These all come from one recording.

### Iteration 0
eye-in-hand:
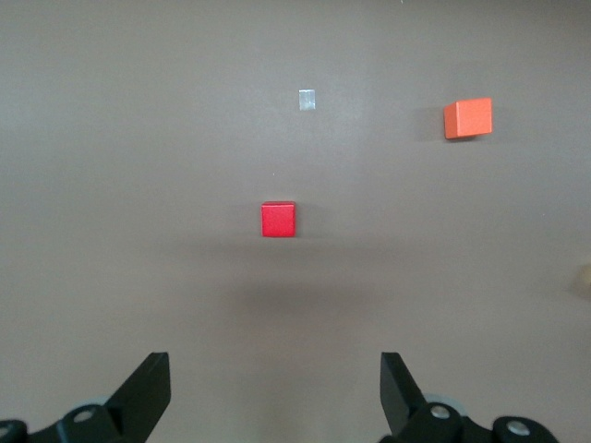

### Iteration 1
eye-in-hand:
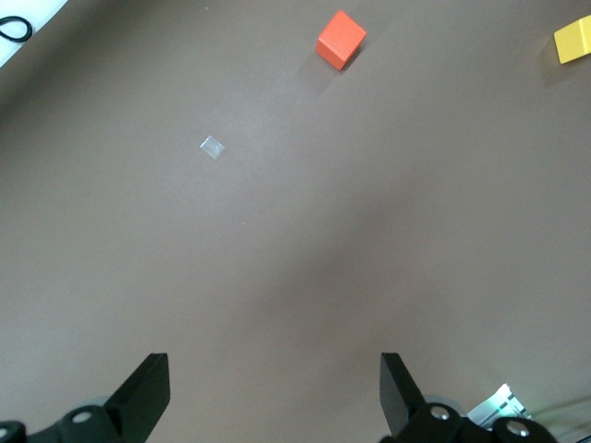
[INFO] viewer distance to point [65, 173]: 539 mm.
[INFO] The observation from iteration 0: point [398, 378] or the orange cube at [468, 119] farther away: The orange cube at [468, 119].
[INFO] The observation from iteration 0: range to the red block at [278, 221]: 536 mm.
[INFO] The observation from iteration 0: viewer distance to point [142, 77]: 551 mm.
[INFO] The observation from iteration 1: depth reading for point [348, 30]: 492 mm.
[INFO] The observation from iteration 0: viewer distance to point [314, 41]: 536 mm.
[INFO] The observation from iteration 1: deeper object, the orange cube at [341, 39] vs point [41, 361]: Point [41, 361].
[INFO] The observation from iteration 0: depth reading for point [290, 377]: 631 mm.
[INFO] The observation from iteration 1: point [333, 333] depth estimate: 600 mm.
